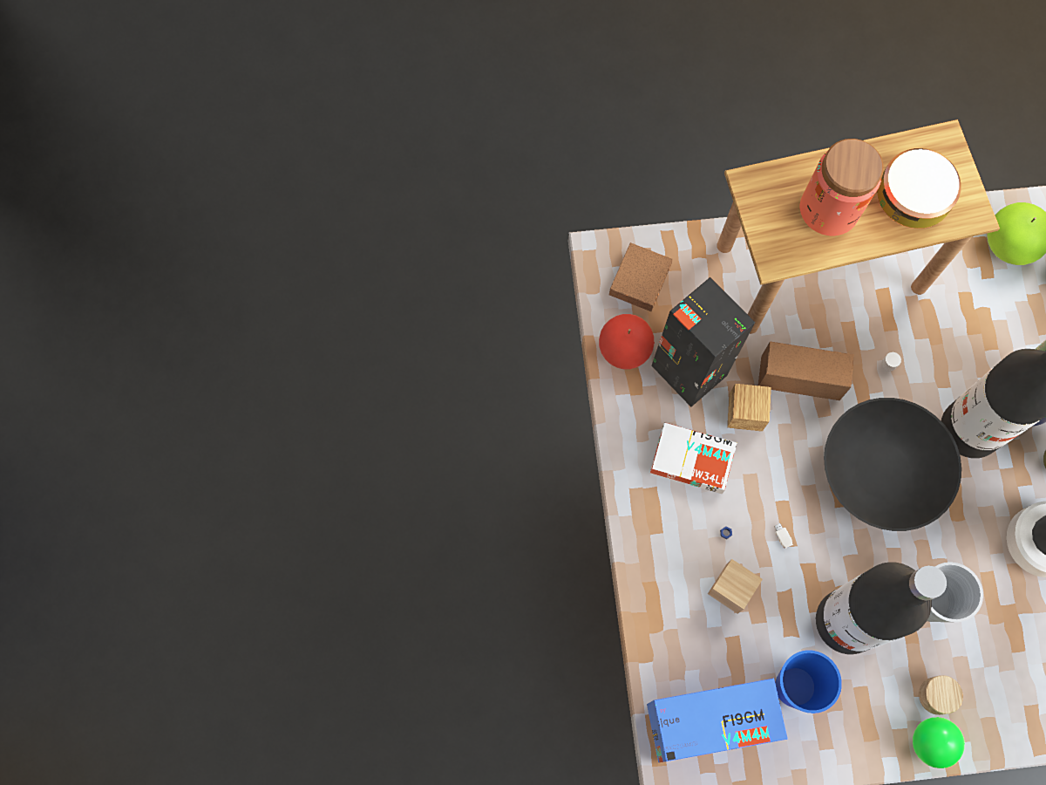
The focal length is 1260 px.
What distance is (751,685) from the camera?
1366 millimetres

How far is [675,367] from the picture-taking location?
58.40 inches

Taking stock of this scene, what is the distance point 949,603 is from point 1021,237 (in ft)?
1.491

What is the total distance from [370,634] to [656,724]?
809 millimetres

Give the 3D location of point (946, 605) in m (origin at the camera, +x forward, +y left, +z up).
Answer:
(1.466, -0.493, -0.248)

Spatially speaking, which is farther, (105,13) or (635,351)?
(105,13)

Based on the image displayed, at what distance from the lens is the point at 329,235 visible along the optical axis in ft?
7.499

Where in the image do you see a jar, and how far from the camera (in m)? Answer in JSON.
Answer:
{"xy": [841, 187], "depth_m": 1.295}

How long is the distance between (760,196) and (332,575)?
1047mm

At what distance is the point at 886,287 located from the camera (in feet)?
5.210

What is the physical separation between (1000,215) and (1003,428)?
0.310 metres

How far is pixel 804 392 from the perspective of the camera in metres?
1.533

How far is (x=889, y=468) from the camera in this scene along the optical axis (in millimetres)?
1514

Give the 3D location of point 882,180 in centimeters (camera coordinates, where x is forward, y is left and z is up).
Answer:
(139.0, -39.7, 23.3)

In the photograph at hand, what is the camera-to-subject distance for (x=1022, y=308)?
1581 mm

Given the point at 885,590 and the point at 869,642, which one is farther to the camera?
the point at 869,642

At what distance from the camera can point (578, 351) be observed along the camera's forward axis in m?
2.224

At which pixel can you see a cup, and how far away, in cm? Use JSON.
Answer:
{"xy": [809, 682], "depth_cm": 143.8}

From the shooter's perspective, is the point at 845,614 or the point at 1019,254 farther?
the point at 1019,254
